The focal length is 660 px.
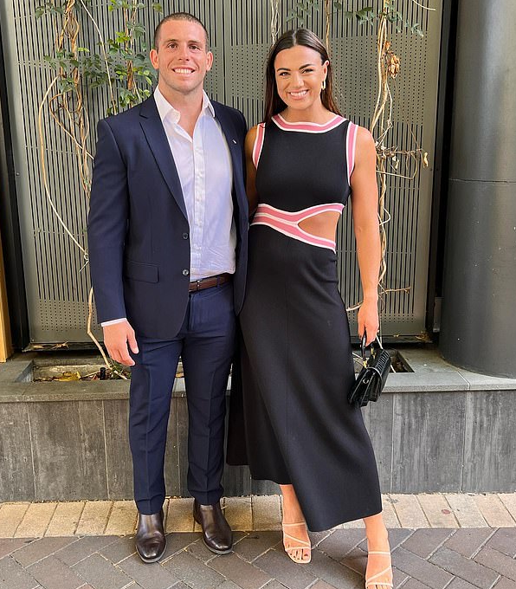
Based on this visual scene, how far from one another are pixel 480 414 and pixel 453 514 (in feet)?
1.70

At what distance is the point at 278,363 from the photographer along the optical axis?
2728 mm

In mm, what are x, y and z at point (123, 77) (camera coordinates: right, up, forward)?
(-714, 1151, 3479)

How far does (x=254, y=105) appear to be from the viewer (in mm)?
3863

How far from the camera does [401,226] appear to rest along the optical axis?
13.2ft

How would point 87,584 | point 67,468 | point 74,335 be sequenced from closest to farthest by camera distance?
point 87,584 < point 67,468 < point 74,335

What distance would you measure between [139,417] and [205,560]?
2.30ft

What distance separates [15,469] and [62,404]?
16.4 inches

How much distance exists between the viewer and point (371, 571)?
2.70m

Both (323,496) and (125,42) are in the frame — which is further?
(125,42)

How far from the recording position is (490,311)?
3438mm

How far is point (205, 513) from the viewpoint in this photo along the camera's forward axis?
301 centimetres

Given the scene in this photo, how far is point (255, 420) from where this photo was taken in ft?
9.47

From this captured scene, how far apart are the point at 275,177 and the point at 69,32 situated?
1812 millimetres

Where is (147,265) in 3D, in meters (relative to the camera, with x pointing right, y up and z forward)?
(-0.44, 0.11, 2.60)

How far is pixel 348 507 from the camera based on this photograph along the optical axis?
2761 mm

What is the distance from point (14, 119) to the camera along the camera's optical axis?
3.79 meters

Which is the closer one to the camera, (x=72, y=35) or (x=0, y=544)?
(x=0, y=544)

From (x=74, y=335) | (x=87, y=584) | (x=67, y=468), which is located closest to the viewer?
(x=87, y=584)

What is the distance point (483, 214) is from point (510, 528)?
60.7 inches

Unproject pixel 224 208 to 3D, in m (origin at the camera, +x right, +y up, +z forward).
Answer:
(-0.13, 0.35, 2.65)

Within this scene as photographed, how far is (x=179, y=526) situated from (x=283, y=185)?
5.60 feet

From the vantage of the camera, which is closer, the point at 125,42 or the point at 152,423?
the point at 152,423
